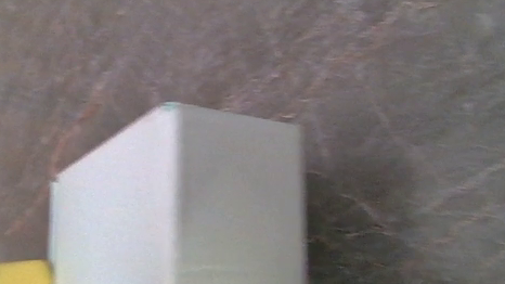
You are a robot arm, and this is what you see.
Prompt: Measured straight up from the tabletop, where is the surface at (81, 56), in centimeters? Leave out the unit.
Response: 0

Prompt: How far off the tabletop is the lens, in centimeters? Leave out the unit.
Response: 14

